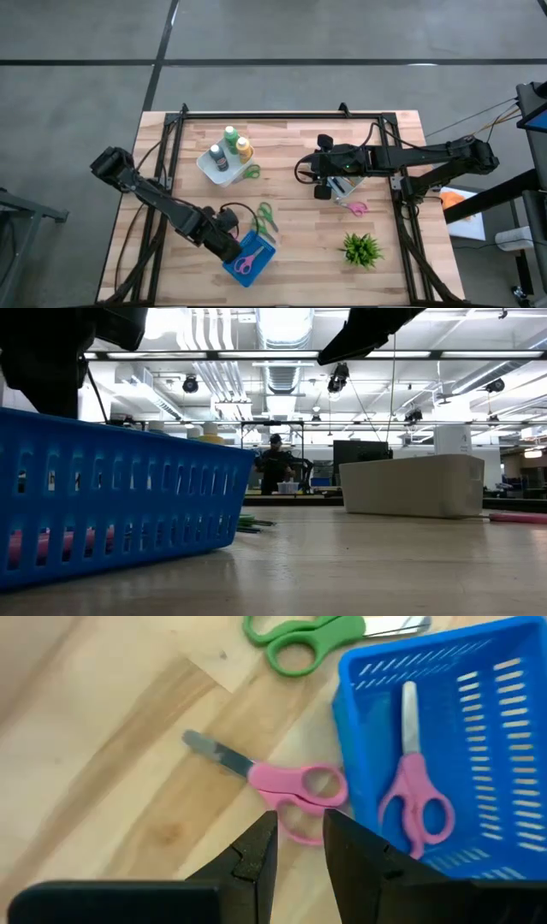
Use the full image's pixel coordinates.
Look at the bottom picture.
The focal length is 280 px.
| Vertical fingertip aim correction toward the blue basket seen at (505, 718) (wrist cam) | Up. |
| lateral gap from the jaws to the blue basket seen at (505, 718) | 5.3 in right. |
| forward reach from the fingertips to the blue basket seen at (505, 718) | 3.1 in. |
